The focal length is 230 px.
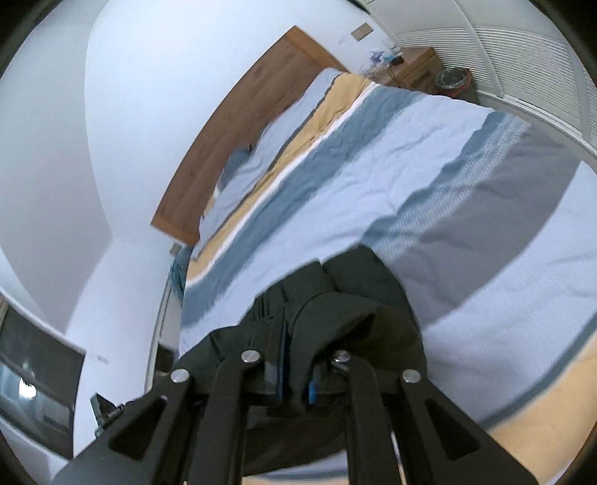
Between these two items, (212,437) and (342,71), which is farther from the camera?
(342,71)

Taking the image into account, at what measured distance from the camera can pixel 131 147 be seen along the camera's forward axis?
125.3 centimetres

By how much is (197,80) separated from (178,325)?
196.8 centimetres

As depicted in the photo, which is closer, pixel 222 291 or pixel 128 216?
pixel 222 291

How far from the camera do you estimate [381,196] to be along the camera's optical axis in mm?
516

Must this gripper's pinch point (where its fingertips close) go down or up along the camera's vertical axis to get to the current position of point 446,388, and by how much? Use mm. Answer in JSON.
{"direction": "down", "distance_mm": 159}

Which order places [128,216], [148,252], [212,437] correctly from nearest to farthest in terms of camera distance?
1. [212,437]
2. [128,216]
3. [148,252]

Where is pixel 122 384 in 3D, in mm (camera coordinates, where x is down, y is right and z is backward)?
(971, -1262, -1103)

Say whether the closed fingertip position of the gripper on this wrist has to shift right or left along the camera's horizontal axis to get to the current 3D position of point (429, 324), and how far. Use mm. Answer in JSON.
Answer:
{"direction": "right", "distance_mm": 209}

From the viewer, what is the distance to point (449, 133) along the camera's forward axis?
0.410 m

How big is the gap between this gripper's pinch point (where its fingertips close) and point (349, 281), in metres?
0.300

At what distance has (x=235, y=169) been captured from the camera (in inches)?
54.93

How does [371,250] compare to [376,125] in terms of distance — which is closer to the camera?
[371,250]

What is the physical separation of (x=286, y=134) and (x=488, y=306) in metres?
1.165

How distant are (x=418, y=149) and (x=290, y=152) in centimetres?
74.1

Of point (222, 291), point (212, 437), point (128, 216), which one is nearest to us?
point (212, 437)

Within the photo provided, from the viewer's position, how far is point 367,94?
82.5 centimetres

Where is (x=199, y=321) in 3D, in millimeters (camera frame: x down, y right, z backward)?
(367, -498, -1082)

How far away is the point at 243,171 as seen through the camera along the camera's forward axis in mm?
1311

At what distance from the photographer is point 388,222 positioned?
0.458m

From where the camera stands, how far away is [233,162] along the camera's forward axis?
1416 millimetres

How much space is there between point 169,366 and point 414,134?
2200 millimetres

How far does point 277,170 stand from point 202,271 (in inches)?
31.25

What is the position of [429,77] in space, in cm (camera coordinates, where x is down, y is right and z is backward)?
(-101.0, 78.3, -87.2)

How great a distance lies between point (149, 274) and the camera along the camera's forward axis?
6.146 feet

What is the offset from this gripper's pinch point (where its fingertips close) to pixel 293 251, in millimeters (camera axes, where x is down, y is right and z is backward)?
(-35, -7, -575)

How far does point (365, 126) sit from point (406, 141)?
0.826 feet
